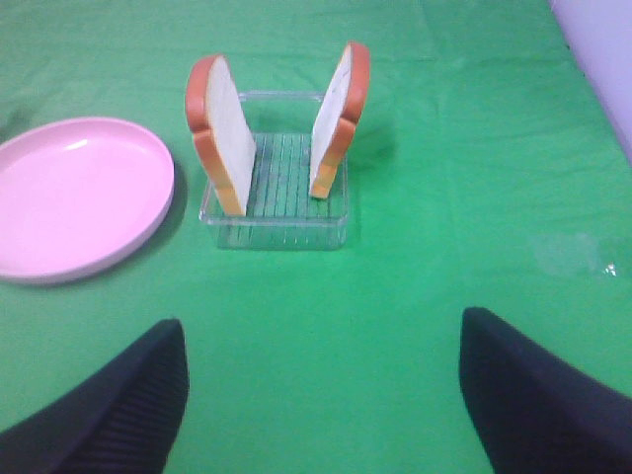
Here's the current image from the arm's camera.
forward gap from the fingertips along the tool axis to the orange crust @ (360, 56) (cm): 37
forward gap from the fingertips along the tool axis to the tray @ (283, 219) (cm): 31
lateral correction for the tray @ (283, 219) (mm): left 22
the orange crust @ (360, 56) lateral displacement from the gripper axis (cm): right 5
